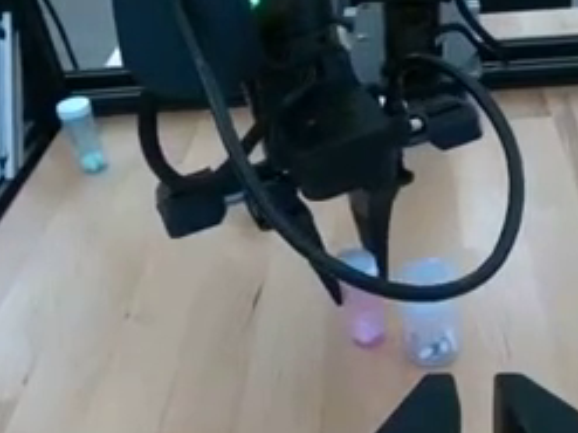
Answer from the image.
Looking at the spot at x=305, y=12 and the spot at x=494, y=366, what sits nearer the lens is the spot at x=305, y=12.
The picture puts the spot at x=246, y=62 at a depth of 33.1 centimetres.
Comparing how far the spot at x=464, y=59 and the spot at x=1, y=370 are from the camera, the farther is the spot at x=464, y=59.
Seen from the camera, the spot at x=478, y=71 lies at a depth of 72.0 centimetres.
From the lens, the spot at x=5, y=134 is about 72.9 centimetres away.
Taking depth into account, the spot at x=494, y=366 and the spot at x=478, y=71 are 36.9 centimetres apart.
